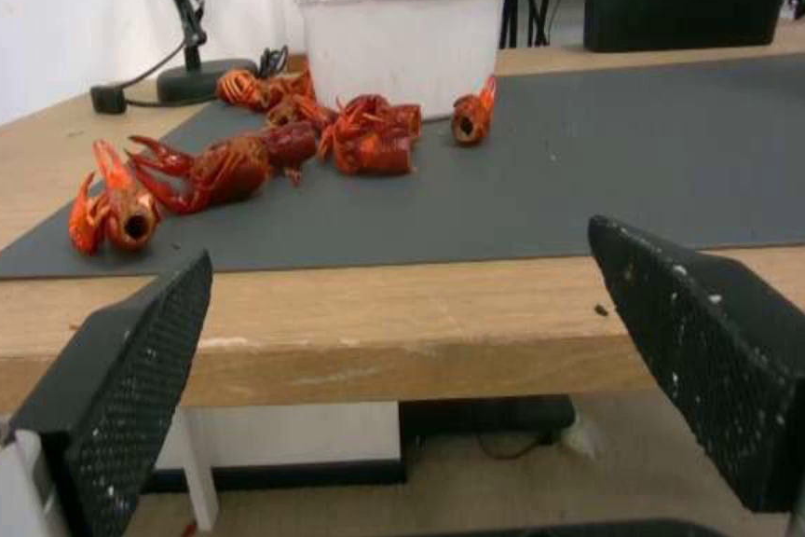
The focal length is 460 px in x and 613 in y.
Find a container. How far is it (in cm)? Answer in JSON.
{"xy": [407, 42], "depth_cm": 38.8}
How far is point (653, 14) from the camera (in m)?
0.640
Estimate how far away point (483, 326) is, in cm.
17.5
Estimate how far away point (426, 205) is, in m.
0.269
